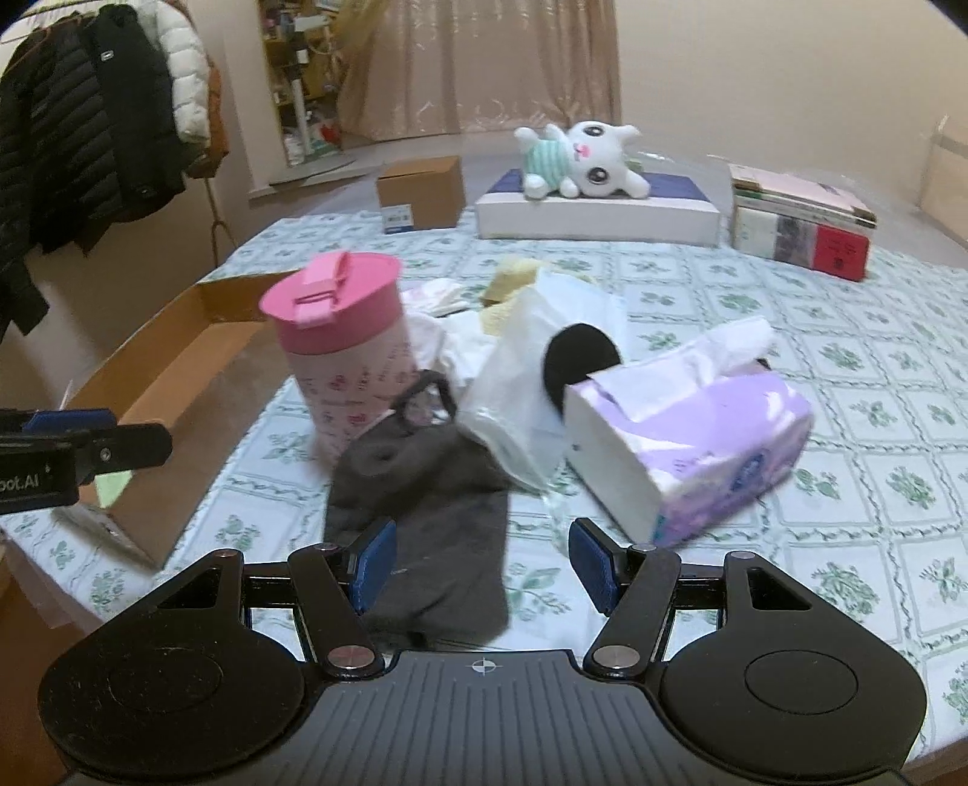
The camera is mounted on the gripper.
If this photo were rotated a quarter turn clockwise, would the pink lidded tumbler end up above or below the purple tissue pack?
above

A cursor meant for the purple tissue pack was placed on the pink lidded tumbler by mistake. Which direction, as seen in this photo, corrects it: right or left?
right

If the photo is revealed on screen with an upward wipe, which of the dark grey sock at (424,502) or the pink lidded tumbler shows up first?
the dark grey sock

